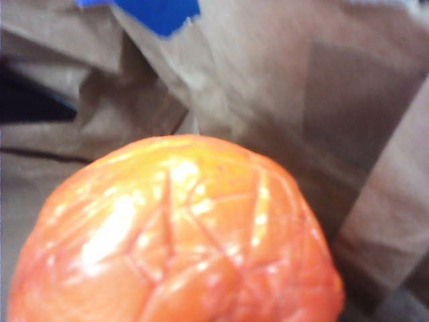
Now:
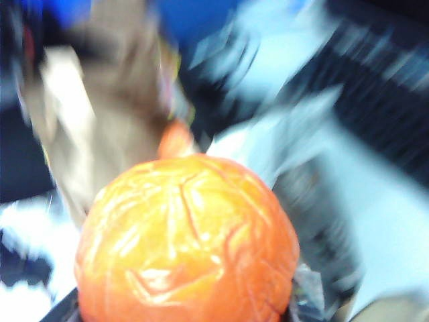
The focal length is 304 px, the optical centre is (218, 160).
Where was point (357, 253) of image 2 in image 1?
out of view
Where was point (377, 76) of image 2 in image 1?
out of view
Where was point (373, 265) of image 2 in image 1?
out of view
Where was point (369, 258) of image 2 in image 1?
out of view
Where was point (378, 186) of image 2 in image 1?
out of view
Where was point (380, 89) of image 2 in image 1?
out of view
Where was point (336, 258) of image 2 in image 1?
out of view
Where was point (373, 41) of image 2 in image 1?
out of view
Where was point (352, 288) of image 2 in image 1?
out of view
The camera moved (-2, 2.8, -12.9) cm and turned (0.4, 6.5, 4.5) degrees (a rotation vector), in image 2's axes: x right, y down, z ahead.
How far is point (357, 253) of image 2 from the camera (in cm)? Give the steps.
Match in image 1: out of view, so can't triangulate
Depth by eye ≈ 40.7 cm
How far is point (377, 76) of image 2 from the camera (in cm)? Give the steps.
Match in image 1: out of view, so can't triangulate
Depth by eye ≈ 45.6 cm
